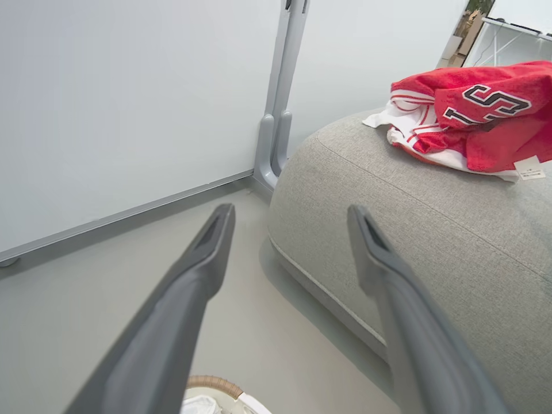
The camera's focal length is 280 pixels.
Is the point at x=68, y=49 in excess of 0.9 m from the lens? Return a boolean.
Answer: False
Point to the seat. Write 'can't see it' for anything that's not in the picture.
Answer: x=461, y=241
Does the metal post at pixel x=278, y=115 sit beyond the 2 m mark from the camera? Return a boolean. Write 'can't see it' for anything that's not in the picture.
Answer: False
